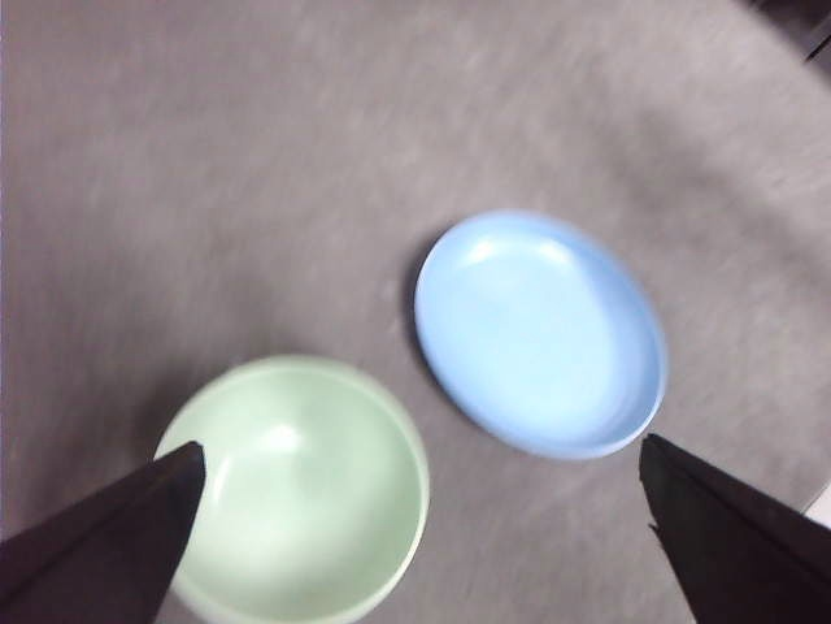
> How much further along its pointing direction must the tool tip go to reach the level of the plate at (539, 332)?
0.313 m.
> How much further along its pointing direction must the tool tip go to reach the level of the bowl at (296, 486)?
0.182 m.
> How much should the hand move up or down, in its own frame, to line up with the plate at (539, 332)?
0.101 m down.
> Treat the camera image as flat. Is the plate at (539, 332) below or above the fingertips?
Above.
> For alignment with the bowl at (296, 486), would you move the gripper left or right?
Left.
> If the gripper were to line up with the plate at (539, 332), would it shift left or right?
Right.
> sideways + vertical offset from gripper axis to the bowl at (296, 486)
0.076 m left, 0.144 m down.
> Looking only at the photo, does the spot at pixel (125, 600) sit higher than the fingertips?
No.
